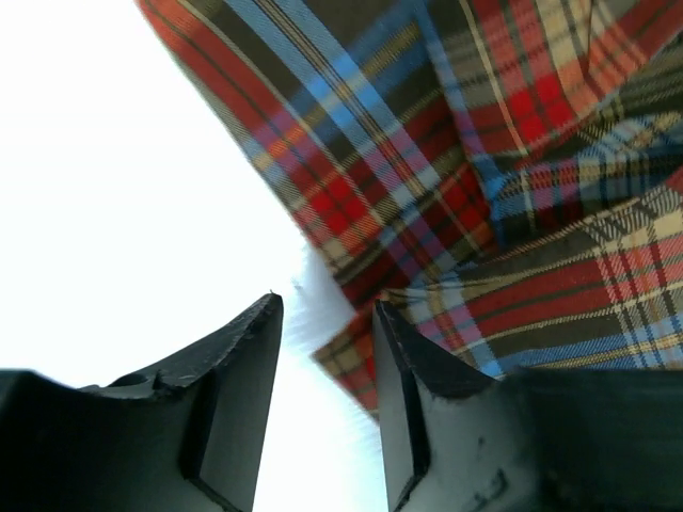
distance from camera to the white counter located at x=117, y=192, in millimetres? 185 mm
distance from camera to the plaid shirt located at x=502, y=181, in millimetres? 144 mm
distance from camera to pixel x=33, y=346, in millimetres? 206 mm
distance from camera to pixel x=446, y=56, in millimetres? 136 mm
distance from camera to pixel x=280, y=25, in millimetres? 150 mm
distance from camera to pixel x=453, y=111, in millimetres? 144 mm
